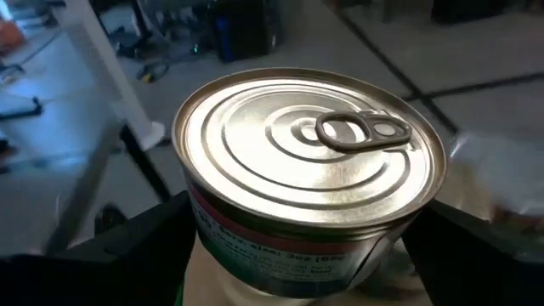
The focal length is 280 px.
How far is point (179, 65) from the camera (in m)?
2.608
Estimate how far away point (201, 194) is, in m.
0.073
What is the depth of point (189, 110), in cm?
9.3
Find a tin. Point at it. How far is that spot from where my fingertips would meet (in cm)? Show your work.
Where the fingertips would meet: pixel (299, 203), depth ≈ 11.0 cm
Tin: pixel (310, 183), depth ≈ 7.6 cm
Forward = object depth - fingertip depth = 7.6 - 11.0 = -3.4 cm
Right of the fingertips ≈ 0.0 cm
Down from the fingertips ≈ -1.1 cm
Total distance = √(forward² + right² + down²) = √((-3.4)² + 0.0² + (-1.1)²) = 3.6 cm
